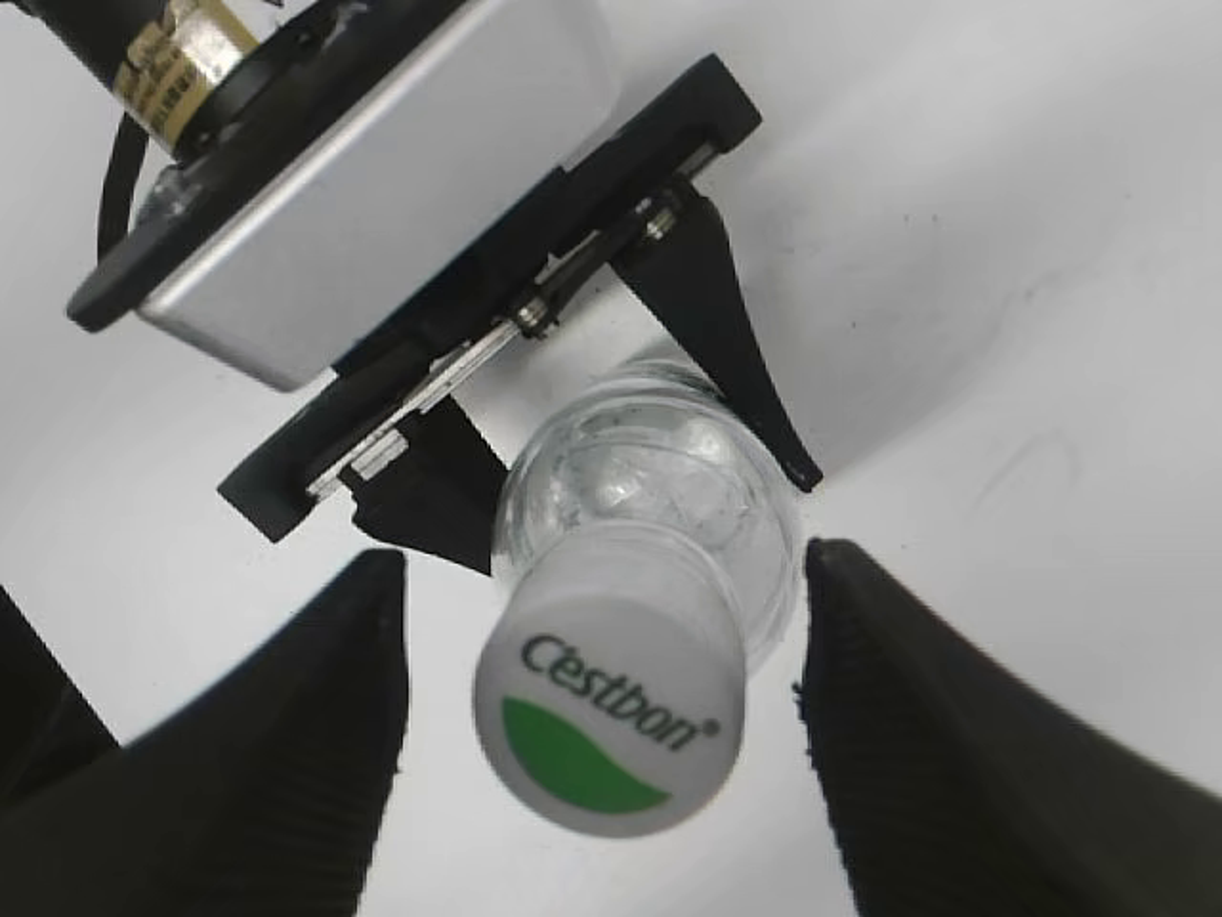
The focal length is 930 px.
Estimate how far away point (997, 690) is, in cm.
8.4
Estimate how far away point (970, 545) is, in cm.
27.3
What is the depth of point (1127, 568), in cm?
26.8
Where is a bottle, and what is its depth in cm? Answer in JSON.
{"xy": [646, 554], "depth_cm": 11.6}
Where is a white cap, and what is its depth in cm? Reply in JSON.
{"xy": [613, 667], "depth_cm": 10.6}
